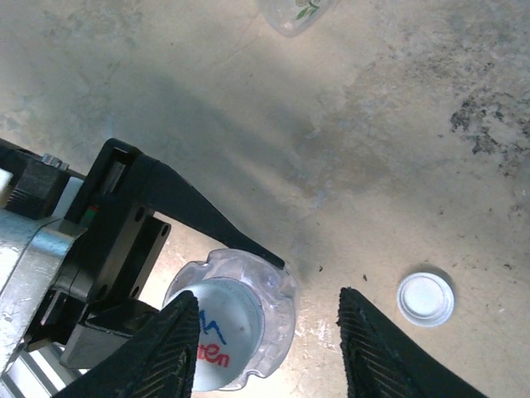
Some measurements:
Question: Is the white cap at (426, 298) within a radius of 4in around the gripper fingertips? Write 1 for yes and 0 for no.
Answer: 0

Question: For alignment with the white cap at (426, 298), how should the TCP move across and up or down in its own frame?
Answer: 4.9in to the right / 4.5in down

